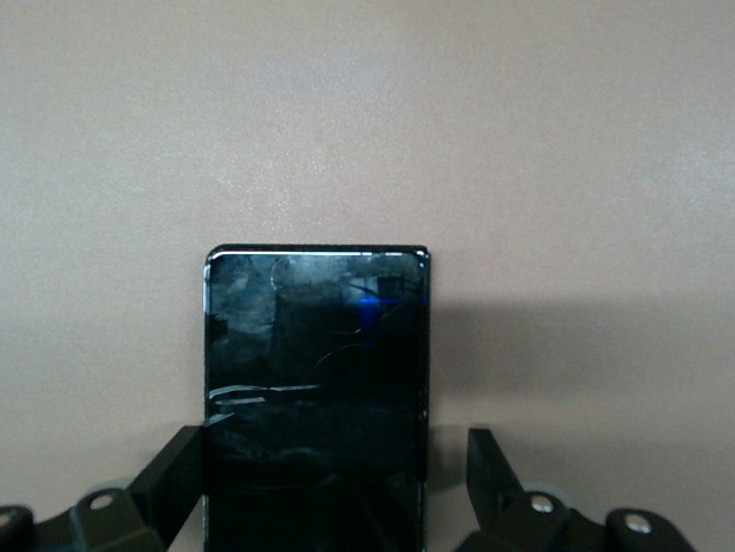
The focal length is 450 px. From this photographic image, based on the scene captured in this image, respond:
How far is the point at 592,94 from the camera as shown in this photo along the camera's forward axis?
0.150 metres

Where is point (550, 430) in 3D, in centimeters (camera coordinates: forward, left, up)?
(15.3, -6.2, -5.3)

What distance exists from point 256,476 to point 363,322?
0.060 m

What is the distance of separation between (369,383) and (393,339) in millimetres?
16

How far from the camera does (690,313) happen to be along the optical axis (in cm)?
15.1

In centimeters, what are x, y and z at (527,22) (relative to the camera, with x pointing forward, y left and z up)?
(15.0, -5.3, 8.7)

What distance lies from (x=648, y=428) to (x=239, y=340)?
14.2 centimetres

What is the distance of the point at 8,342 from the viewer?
0.154m

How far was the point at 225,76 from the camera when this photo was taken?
152 millimetres

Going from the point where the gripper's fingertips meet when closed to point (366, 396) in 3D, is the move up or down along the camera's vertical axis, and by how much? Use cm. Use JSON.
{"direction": "up", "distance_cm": 2.2}

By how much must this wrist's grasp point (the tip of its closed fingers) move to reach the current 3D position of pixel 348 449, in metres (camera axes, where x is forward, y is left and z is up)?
(-0.023, -0.004, 0.005)

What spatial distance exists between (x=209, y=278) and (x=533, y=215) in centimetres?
10.9

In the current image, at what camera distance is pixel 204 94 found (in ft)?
0.498

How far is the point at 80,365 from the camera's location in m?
0.154

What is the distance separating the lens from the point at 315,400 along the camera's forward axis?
14.1 cm

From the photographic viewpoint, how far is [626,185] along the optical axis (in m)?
0.150

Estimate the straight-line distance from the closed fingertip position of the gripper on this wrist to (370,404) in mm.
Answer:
32

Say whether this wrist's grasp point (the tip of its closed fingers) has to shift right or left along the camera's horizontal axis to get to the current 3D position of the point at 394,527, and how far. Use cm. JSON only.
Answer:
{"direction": "right", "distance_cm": 1.9}

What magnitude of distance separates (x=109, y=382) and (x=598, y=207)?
18.0 cm

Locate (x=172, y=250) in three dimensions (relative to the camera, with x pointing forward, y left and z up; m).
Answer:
(0.153, 0.068, 0.010)

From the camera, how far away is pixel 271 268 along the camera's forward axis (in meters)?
0.141

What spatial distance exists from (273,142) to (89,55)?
71 millimetres
